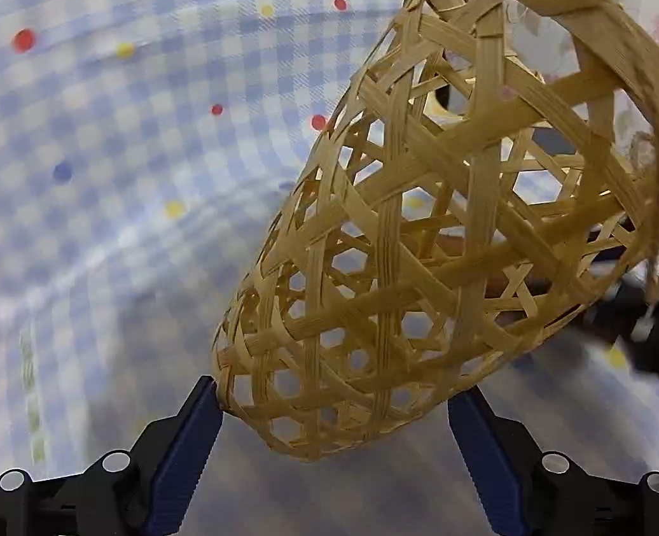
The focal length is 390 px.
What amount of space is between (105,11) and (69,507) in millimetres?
265

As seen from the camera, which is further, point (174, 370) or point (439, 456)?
point (174, 370)

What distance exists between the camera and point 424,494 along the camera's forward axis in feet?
0.41

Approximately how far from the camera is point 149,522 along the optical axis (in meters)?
0.06

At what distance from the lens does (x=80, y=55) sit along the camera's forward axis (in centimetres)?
18.6

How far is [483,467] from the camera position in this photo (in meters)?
0.08

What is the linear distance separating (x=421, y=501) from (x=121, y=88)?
28.7 cm

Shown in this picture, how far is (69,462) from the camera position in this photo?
5.39 inches

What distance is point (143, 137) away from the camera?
249mm

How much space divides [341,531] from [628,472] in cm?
13.5

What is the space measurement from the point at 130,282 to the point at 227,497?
0.16 m

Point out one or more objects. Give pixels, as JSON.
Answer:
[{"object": "woven bamboo basket", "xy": [458, 207]}]

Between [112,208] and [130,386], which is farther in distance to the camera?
[112,208]

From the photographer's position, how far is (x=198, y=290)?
0.21 meters

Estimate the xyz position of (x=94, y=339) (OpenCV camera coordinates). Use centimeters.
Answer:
(-13.0, 3.8, 18.7)

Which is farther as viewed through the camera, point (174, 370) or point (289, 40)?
point (289, 40)

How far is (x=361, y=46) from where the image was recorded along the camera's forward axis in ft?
1.06

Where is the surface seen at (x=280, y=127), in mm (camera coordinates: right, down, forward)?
(-43, -123, 327)
